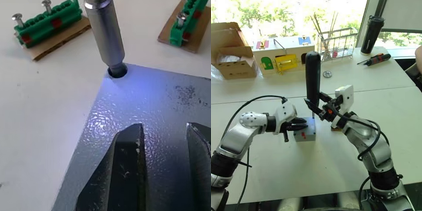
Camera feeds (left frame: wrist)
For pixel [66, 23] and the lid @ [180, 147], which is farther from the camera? pixel [66, 23]
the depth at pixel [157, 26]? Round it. 21 centimeters
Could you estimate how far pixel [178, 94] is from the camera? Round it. 11 centimeters
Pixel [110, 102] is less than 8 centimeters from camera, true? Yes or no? no
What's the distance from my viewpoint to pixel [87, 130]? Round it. 11 centimeters
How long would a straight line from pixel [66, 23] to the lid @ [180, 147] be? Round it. 14 centimeters
